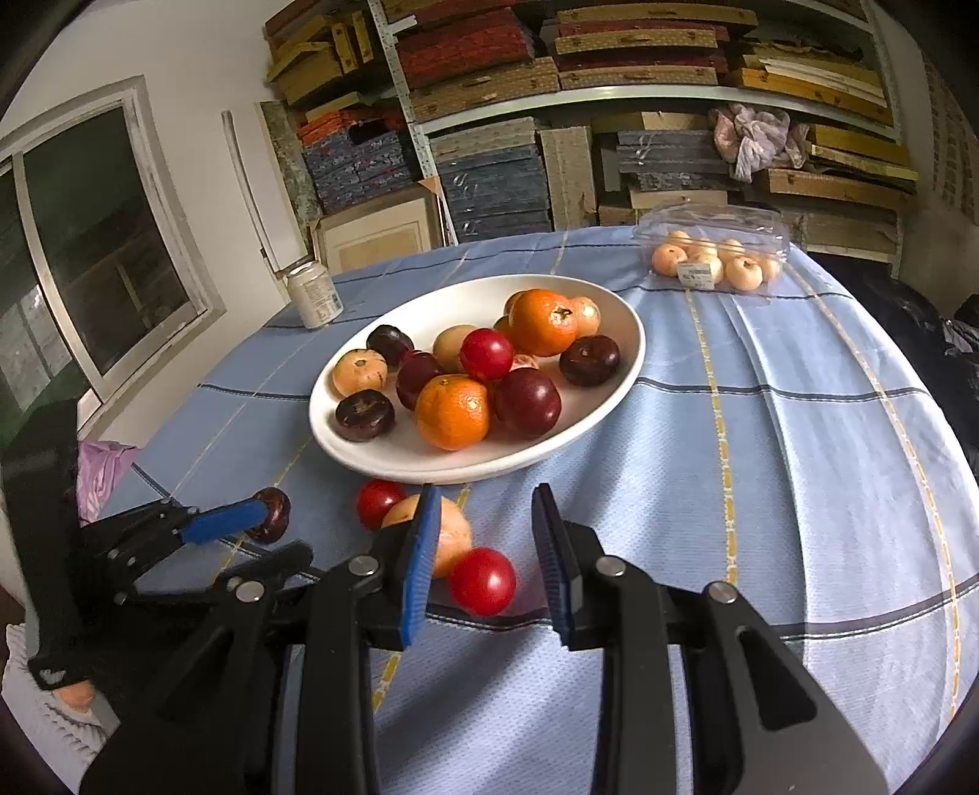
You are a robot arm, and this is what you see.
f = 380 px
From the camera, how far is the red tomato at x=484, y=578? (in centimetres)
14.5 cm
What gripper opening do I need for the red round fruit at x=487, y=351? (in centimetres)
3.1 cm
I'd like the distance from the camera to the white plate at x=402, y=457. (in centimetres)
24.0 cm
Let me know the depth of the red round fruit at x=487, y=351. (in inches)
8.3 in
